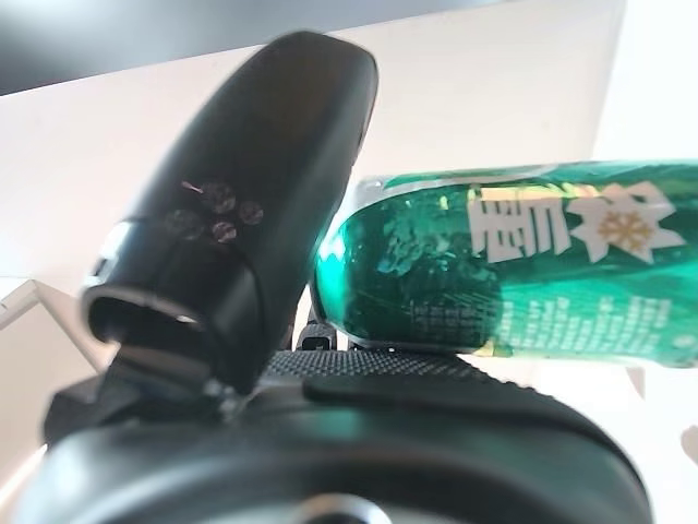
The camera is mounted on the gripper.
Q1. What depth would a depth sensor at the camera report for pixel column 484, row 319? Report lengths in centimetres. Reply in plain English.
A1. It's 9.2cm away.

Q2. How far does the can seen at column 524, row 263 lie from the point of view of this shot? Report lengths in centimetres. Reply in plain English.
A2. It's roughly 8.7cm from the lens.

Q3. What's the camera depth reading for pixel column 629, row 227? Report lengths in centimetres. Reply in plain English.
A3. Its depth is about 8.2cm.

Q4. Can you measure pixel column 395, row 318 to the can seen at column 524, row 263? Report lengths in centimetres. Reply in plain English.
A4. ~3.7cm

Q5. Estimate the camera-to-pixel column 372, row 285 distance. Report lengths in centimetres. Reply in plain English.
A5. It's about 9.9cm away.

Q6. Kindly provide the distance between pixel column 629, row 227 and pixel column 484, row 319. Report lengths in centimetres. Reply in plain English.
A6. 4.2cm

